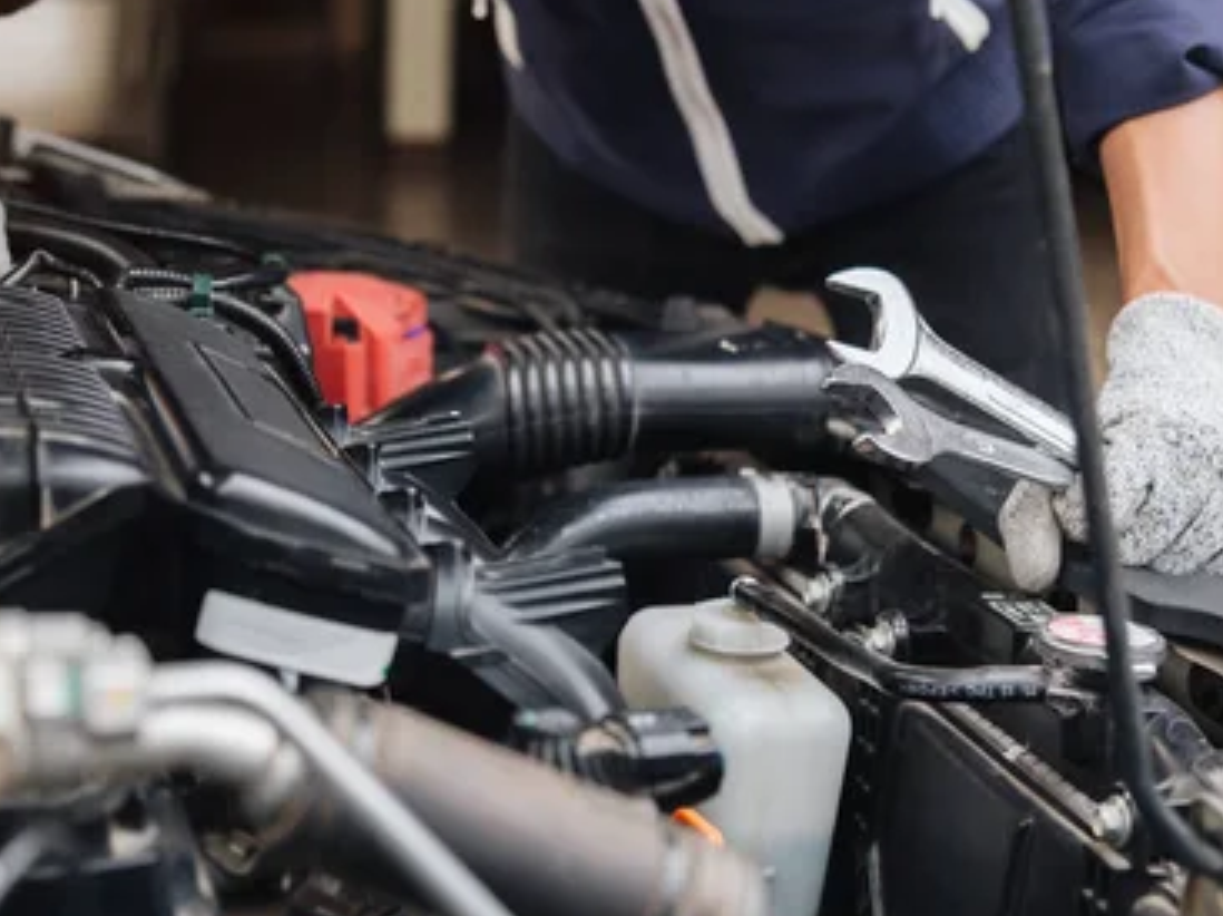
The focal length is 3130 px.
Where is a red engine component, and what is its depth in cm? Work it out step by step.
Pixel: (365, 339)
Edge pixels: (322, 272), (399, 396)
Span in the image = √((399 − 322)² + (396 − 272)²) = 146 px
Physical span ≈ 9.4 cm
Distance = focal length × physical span / span in the image = 3130 × 9.4 / 146 = 201.5 cm
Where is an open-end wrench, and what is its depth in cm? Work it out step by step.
Pixel: (943, 362)
Edge pixels: (830, 285), (1077, 456)
Span in the image = √((1077 − 830)² + (456 − 285)²) = 300 px
Physical span ≈ 16.3 cm
Distance = focal length × physical span / span in the image = 3130 × 16.3 / 300 = 170.1 cm
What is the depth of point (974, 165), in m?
2.43
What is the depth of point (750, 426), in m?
1.88
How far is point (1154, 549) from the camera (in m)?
1.67
